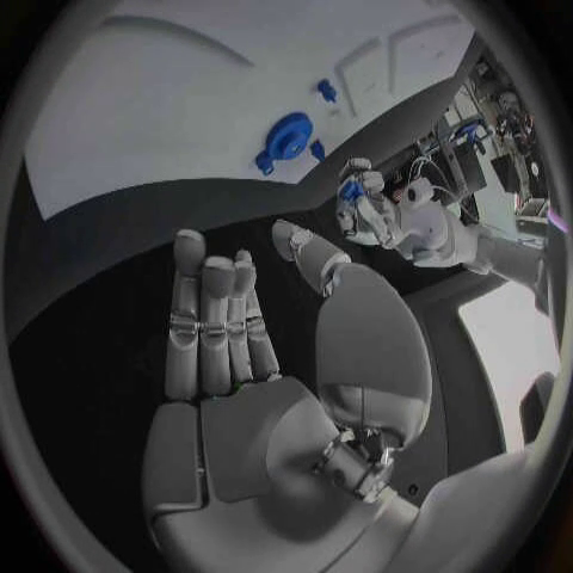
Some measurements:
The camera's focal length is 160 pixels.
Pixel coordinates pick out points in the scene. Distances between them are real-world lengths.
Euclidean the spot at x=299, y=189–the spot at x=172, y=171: 13.1 in.
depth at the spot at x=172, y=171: 4.7 in.
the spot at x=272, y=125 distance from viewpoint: 5.7 in.
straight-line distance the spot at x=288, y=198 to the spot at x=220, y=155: 11.8 in.
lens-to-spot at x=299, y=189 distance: 15.5 in.
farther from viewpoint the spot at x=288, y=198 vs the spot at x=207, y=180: The spot at x=288, y=198.
